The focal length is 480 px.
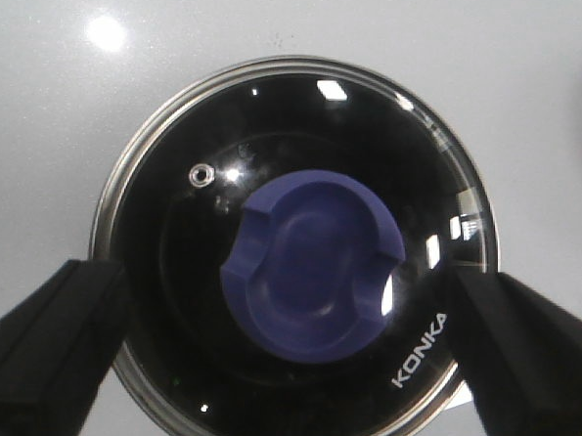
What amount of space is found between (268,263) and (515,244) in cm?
21.3

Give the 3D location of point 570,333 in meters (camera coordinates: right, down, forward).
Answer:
(0.048, 0.020, 0.085)

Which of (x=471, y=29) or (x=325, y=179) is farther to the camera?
(x=471, y=29)

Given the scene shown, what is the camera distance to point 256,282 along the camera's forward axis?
15.0 centimetres

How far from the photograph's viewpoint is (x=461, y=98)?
304mm

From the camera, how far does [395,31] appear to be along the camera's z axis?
301 mm

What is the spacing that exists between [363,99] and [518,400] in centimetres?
16.1

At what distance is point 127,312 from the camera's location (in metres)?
0.11

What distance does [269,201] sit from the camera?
0.15 m

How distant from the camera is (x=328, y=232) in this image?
156 millimetres

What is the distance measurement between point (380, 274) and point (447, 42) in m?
0.21

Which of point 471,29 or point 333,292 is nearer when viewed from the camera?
point 333,292

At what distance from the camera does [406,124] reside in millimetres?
215

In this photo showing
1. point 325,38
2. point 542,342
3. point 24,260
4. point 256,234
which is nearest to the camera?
point 542,342

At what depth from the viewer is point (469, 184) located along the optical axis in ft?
0.69

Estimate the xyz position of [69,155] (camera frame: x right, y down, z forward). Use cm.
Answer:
(-12.7, -3.6, 27.9)

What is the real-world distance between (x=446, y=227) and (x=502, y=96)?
0.14 m

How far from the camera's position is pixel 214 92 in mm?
206

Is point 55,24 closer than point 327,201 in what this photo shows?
No

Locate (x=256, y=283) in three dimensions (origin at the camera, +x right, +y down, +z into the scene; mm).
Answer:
(-11, 20, 150)

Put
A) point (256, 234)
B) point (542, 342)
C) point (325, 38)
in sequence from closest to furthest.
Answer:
point (542, 342)
point (256, 234)
point (325, 38)

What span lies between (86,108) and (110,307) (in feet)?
0.70
